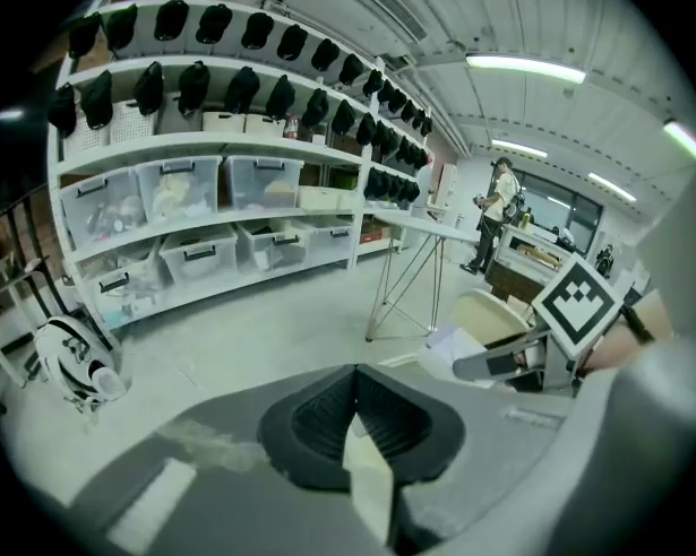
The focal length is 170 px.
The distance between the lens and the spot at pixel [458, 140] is 9.7 ft.
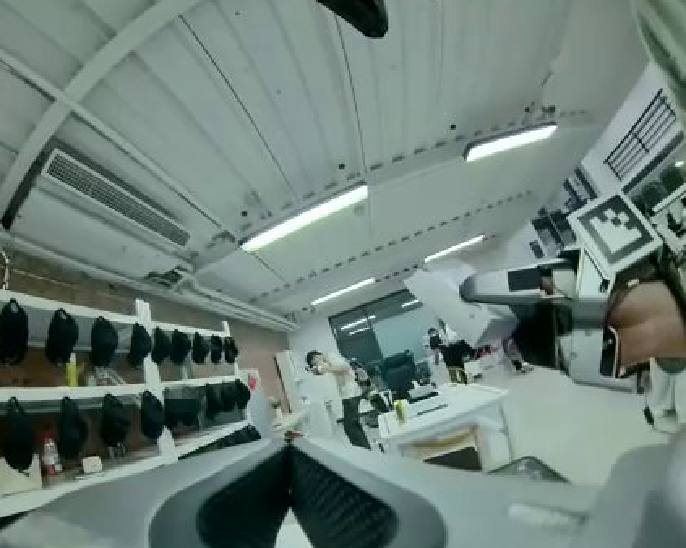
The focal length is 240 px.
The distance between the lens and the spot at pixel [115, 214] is 4.1 ft.
